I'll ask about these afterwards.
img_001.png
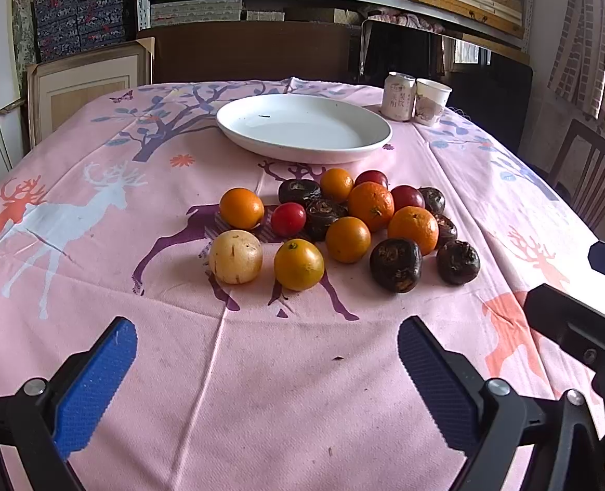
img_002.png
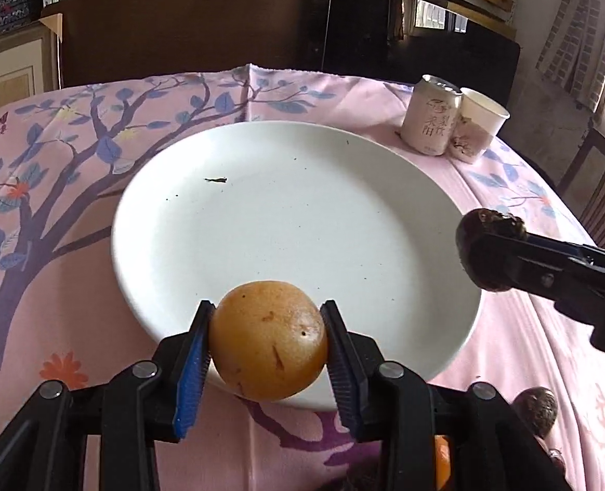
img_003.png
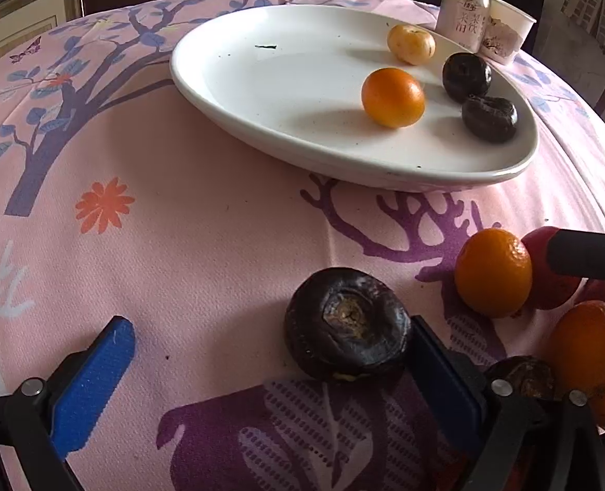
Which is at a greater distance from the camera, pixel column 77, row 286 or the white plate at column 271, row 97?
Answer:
white plate at column 271, row 97
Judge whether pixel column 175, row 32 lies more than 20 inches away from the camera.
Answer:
Nope
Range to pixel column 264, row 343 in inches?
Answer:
4.4
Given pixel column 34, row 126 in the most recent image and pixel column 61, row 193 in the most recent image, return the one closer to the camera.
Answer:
pixel column 61, row 193 in the most recent image
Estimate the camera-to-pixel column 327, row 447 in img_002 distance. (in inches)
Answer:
5.6
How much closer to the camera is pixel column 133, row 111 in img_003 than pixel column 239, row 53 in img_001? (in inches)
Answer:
37.0
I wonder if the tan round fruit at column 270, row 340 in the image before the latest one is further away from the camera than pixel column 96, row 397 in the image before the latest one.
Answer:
Yep
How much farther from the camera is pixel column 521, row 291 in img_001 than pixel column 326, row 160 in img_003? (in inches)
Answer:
5.3
